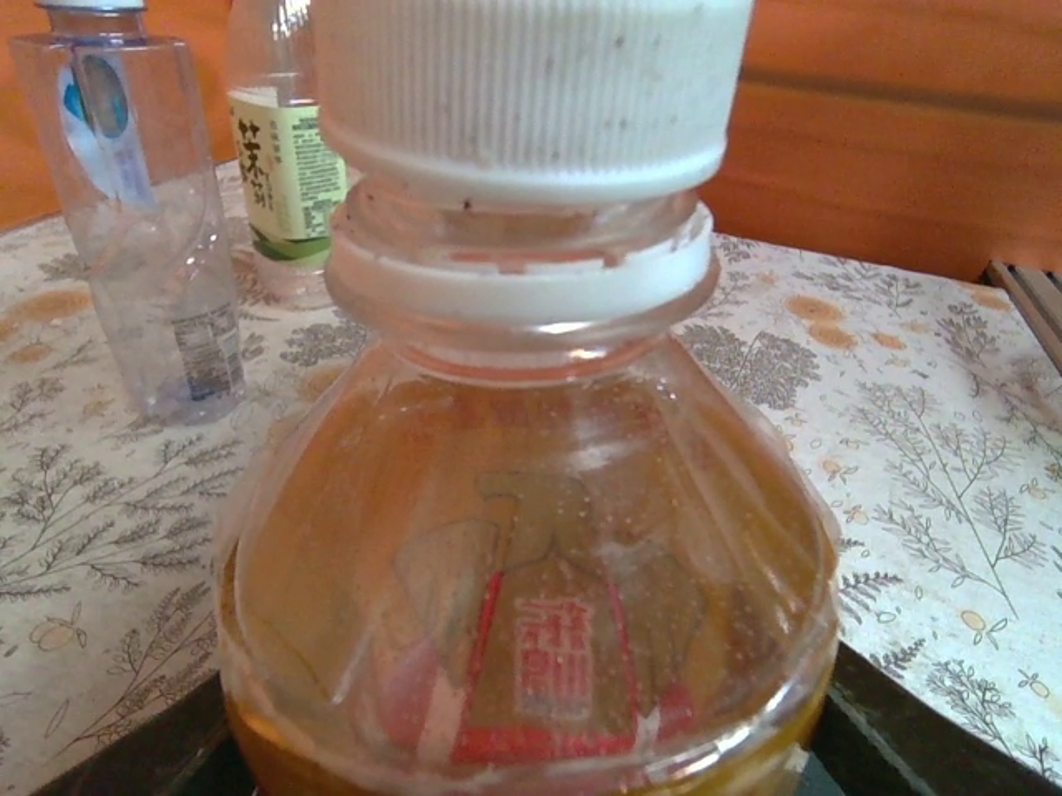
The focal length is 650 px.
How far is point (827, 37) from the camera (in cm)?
51.2
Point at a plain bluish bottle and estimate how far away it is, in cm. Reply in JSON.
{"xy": [112, 90], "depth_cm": 21.9}
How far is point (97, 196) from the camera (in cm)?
23.7
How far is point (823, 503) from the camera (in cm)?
28.5
